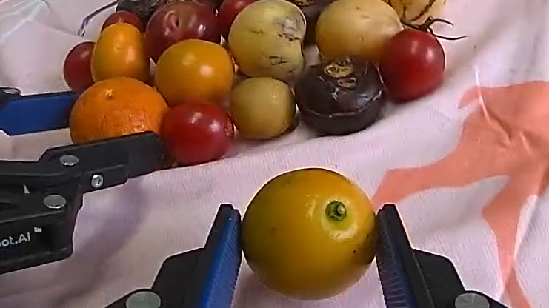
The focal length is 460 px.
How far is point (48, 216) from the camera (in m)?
0.11
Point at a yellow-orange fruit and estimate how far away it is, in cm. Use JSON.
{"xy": [309, 243], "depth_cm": 10.5}
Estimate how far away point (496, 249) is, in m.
0.14
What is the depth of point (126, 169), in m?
0.16
